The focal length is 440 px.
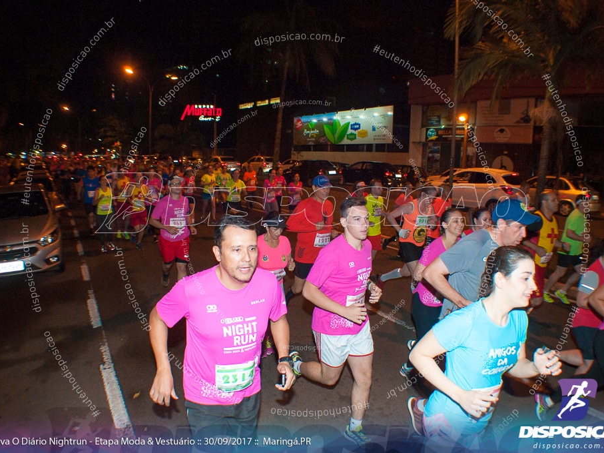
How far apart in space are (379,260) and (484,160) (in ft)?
68.0

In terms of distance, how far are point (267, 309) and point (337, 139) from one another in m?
39.9

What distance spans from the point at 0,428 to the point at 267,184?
10768 mm

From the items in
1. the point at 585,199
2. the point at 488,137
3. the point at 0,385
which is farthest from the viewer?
the point at 488,137

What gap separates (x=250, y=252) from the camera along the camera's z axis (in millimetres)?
2656

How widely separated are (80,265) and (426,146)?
2775cm

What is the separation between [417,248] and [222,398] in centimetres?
480

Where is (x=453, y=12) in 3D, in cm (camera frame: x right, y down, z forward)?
(465, -655, 1338)

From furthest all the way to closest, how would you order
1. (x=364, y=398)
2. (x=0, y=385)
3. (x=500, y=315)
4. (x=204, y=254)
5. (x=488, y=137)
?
(x=488, y=137)
(x=204, y=254)
(x=0, y=385)
(x=364, y=398)
(x=500, y=315)

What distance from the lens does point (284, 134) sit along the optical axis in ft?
162

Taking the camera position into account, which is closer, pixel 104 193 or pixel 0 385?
pixel 0 385

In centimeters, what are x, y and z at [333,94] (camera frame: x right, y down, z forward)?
(301, -1243, 4122)

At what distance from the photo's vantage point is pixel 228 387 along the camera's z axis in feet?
8.72

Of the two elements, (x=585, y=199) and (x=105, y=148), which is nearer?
(x=585, y=199)

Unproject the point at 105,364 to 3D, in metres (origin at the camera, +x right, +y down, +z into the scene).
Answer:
(-2.35, 1.64, 5.26)

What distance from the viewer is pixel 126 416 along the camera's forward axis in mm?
4146

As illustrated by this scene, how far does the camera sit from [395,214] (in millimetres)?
7270

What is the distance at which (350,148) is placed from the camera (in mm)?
40707

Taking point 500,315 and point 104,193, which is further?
point 104,193

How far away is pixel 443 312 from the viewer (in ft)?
14.7

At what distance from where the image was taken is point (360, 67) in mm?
40541

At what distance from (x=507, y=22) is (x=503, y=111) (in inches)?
681

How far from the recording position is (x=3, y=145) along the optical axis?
107 feet
